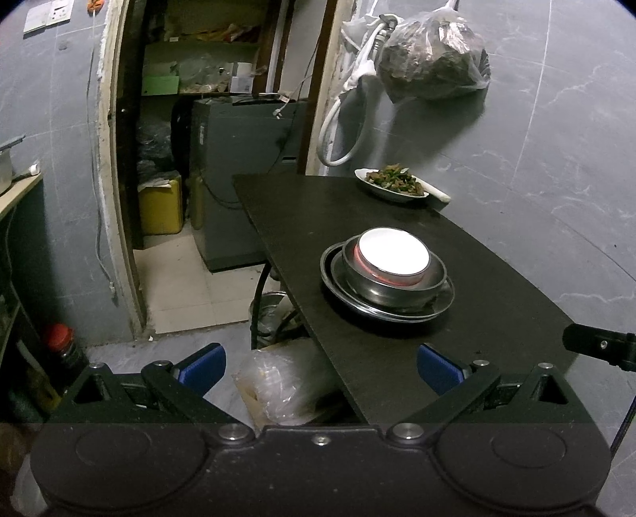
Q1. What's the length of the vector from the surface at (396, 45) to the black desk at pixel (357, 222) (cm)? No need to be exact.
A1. Just about 43 cm.

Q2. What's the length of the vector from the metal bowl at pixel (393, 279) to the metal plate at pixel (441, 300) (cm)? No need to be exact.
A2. Just about 8 cm.

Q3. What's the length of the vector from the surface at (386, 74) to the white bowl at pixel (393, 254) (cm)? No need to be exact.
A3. Just about 53 cm.

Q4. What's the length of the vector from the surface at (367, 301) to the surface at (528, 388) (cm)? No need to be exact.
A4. Just about 25 cm.

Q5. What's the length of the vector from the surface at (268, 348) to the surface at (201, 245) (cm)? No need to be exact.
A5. Just about 98 cm.

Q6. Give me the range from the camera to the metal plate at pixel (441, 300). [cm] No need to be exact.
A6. I'd say 34 cm.

